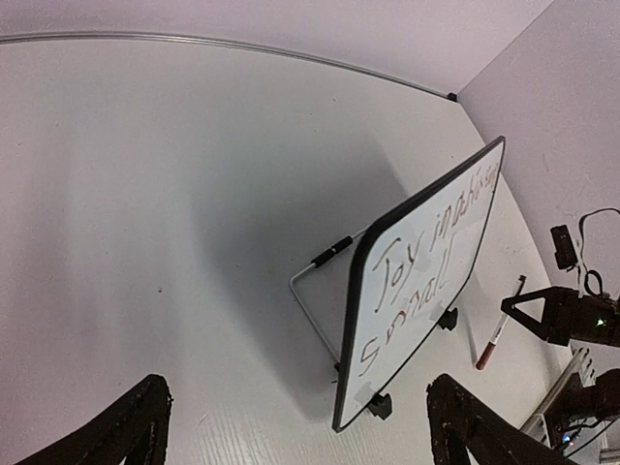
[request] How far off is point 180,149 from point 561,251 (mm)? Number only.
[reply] 467
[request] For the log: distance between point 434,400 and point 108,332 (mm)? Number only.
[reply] 250
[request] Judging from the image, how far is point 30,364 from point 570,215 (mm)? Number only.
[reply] 930
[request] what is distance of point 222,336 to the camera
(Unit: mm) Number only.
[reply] 274
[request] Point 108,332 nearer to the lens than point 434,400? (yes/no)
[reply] no
